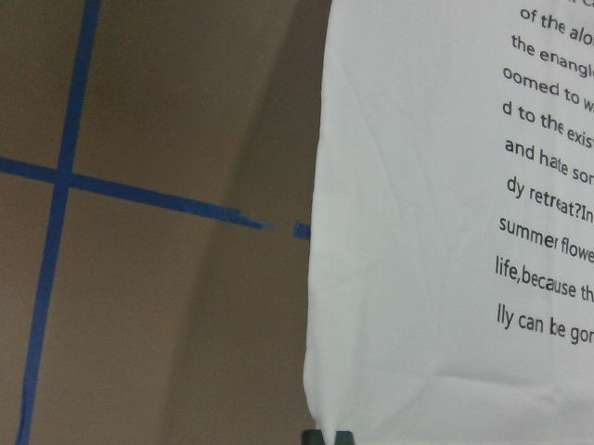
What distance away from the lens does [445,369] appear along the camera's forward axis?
22.5 cm

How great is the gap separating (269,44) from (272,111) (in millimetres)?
43

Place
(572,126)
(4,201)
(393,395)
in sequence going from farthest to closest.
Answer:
(4,201)
(572,126)
(393,395)

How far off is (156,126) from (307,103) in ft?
0.333

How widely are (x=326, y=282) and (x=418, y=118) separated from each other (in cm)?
10.7

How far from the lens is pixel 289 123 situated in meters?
0.286

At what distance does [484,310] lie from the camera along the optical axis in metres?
0.232

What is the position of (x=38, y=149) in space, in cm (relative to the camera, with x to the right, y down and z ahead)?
(-17.4, -5.1, 28.9)

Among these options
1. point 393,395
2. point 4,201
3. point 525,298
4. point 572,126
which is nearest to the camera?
point 393,395

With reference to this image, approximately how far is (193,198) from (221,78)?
0.268ft

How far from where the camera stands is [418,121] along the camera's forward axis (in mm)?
238

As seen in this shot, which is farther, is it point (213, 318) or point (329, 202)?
point (213, 318)

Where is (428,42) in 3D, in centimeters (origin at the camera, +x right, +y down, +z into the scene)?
(7.4, -10.4, 24.4)

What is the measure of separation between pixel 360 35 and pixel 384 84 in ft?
0.098

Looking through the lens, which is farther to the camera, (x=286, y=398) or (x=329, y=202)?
(x=286, y=398)

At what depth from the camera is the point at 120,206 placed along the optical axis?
0.292 metres

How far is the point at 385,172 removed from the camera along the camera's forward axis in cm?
22.6

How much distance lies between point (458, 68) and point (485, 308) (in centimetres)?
13.7

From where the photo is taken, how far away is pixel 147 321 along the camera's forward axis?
30.0cm

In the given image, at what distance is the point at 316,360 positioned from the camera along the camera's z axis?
0.614 feet

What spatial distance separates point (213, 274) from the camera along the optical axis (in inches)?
11.67

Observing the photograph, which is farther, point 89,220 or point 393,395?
point 89,220

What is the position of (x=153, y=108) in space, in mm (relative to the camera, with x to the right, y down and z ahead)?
(-95, -78, 286)
